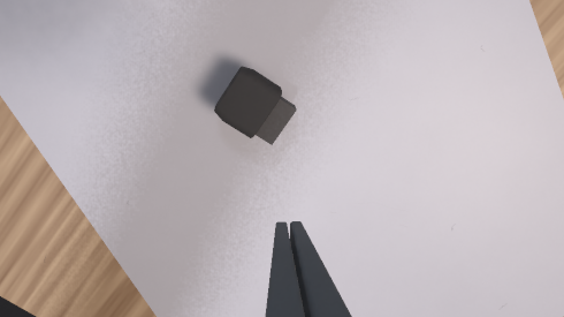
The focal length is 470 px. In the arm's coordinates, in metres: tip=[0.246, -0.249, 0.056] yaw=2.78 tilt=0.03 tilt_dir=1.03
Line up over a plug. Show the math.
Plug: at (254, 106)
Where the gripper would land: (271, 132)
Error right in the image ~ -0.008 m
Error up in the image ~ 0.014 m
Image right, in the arm's axes = (cos(yaw), sin(yaw)) = (cos(2.78), sin(2.78)) = (-0.935, 0.354)
Image up, in the arm's axes = (-sin(yaw), cos(yaw)) = (-0.354, -0.935)
Move = error right * image right + error up * image up = -0.008 * (-0.935, 0.354) + 0.014 * (-0.354, -0.935) = (0.003, -0.016) m
Target = tip + move = (0.246, -0.249) + (0.003, -0.016) = (0.249, -0.265) m
Distance to move = sqrt(0.003**2 + (-0.016)**2) = 0.016 m
Lined up to begin with (within 0.02 m)? 0.016 < 0.02, so yes
